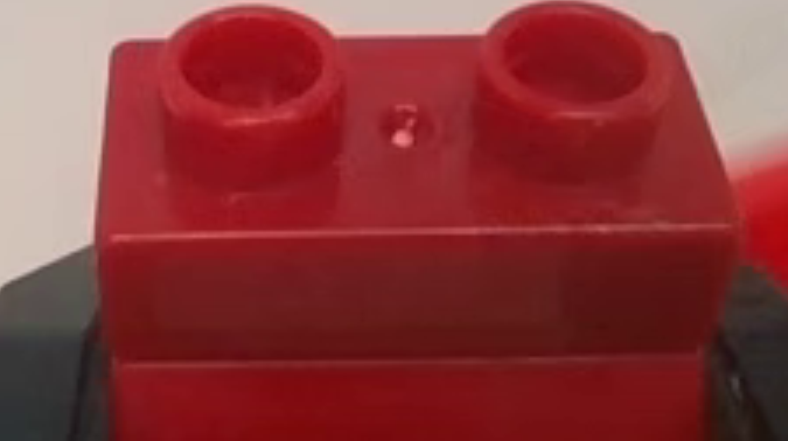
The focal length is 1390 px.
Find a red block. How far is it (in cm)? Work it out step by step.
Pixel: (415, 274)
Opposite edges: (115, 397), (703, 405)
Apparent size = sqrt((703 - 115)**2 + (405 - 397)**2) = 588 px
Physical size ~ 3.1 cm
Depth = focal length * physical size / apparent size = 1390 * 3.1 / 588 = 7.3 cm
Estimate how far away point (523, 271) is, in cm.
7.0
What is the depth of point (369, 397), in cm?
7.3
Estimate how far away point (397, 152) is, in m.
0.074
